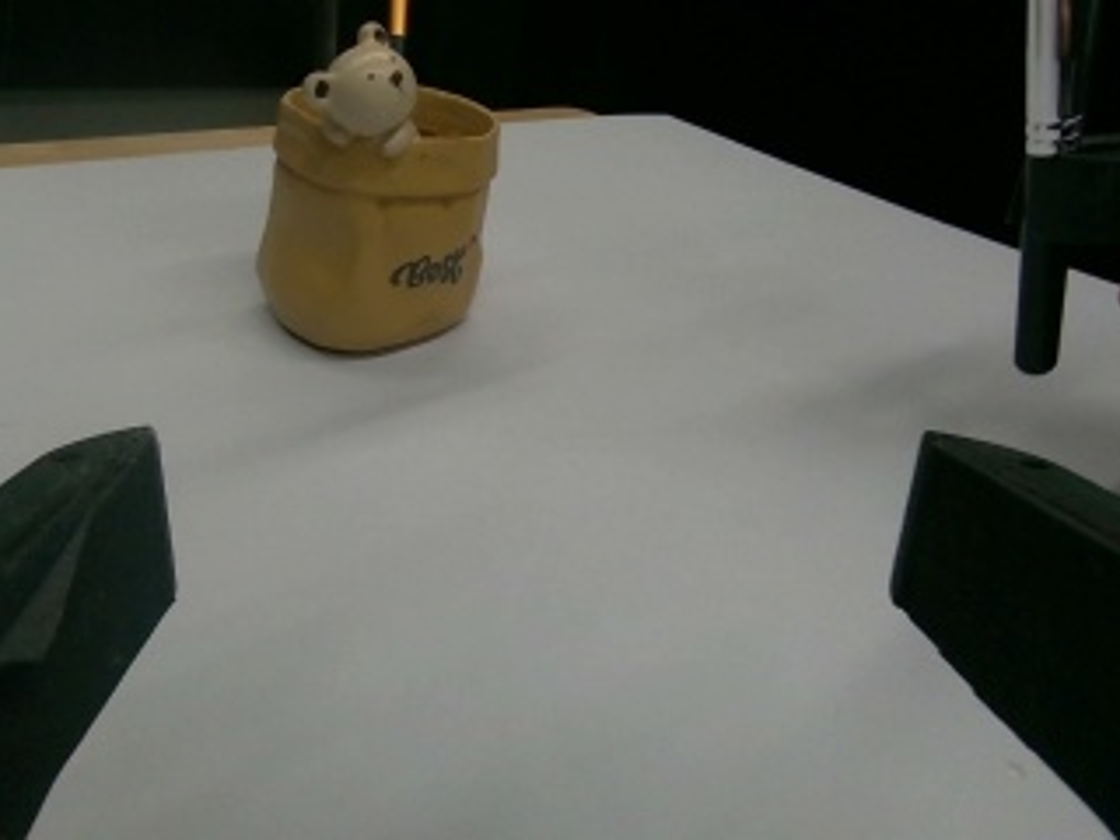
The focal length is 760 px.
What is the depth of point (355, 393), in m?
0.26
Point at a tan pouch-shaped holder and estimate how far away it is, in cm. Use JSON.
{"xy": [369, 253], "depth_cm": 25.0}
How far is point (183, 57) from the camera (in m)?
1.59
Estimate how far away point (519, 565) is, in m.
0.20
